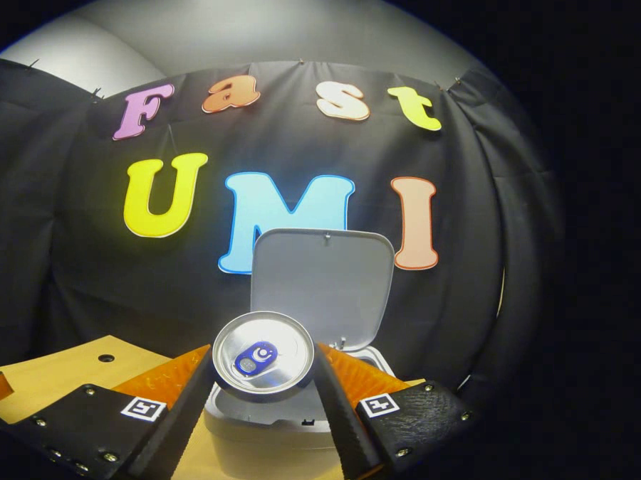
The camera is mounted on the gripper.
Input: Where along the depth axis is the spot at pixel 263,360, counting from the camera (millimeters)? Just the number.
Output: 111
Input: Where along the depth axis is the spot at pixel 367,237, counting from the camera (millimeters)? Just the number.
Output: 287
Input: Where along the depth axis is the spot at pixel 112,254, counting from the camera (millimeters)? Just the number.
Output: 469
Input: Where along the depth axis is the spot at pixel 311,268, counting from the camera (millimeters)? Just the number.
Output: 285
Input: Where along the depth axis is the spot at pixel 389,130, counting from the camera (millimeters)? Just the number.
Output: 624
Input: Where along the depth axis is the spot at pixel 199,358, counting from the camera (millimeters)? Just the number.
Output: 106
